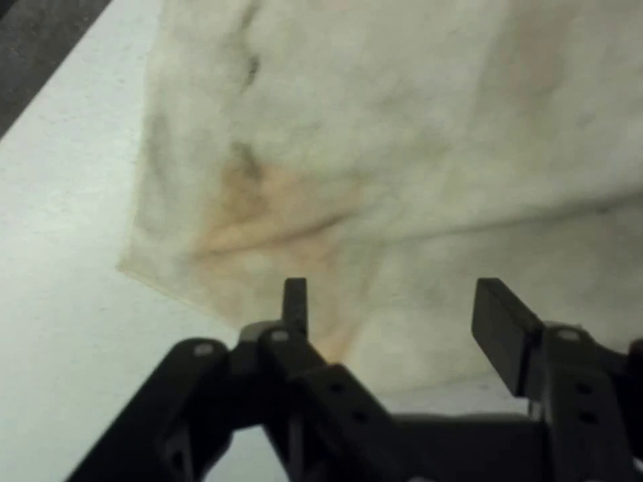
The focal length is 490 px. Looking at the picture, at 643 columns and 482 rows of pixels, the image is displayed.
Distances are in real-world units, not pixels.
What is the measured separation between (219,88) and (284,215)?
73 mm

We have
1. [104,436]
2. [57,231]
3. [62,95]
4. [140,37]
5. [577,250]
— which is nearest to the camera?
[104,436]

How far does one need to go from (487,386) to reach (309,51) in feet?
0.633

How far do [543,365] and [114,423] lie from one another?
0.091 meters

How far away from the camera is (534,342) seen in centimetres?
13.0

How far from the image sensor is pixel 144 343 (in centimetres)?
33.6

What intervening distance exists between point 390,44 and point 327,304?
137mm

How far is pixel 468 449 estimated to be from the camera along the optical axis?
3.52 inches

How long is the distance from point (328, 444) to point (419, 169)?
16.5cm

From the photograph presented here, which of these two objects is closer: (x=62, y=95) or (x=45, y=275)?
(x=62, y=95)

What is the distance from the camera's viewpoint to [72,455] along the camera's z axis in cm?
42.2

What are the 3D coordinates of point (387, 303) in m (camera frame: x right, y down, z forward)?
(0.035, 0.033, 0.263)

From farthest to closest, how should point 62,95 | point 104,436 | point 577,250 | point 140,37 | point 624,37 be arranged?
point 62,95 > point 140,37 > point 577,250 > point 624,37 > point 104,436

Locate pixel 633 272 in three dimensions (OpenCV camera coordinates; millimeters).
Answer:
(135, 13, 220)

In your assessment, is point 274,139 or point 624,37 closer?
point 624,37

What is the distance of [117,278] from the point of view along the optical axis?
0.320 meters

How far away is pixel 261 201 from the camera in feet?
0.857

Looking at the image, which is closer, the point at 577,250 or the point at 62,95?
the point at 577,250

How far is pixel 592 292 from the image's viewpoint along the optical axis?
8.99 inches

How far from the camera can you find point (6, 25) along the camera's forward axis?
4.074ft

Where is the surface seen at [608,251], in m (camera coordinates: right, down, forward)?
(0.124, 0.004, 0.219)

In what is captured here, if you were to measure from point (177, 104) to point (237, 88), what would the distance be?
0.038 meters

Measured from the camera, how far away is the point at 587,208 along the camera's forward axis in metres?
0.214
